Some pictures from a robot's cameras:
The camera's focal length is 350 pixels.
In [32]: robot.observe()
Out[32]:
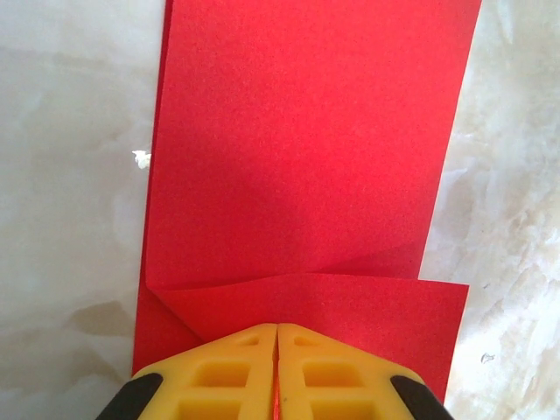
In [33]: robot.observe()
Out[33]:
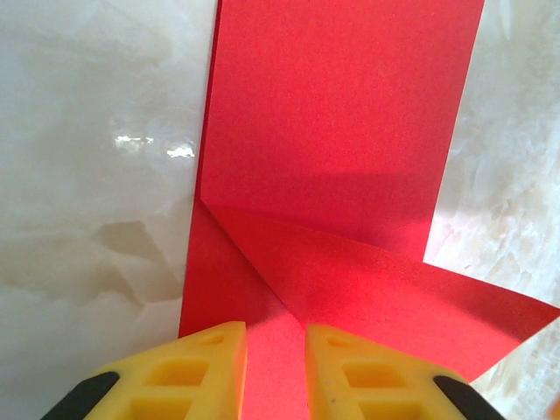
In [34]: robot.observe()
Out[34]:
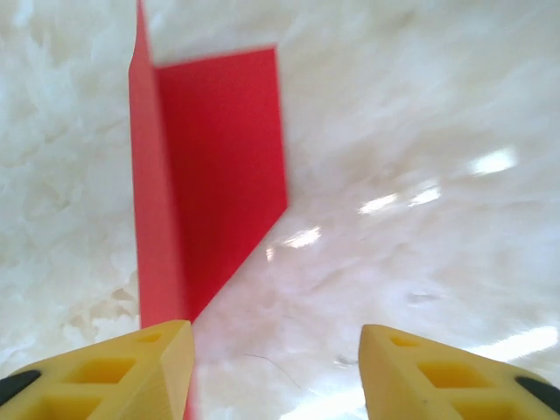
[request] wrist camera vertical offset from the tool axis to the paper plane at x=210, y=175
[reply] up by 0.002 m
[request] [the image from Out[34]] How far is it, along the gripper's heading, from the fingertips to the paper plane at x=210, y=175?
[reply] 0.125 m
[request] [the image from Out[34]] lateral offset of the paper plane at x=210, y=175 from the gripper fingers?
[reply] left by 0.040 m
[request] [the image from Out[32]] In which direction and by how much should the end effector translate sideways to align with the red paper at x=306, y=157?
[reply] right by 0.007 m
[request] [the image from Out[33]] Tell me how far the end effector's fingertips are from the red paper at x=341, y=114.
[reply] 0.065 m
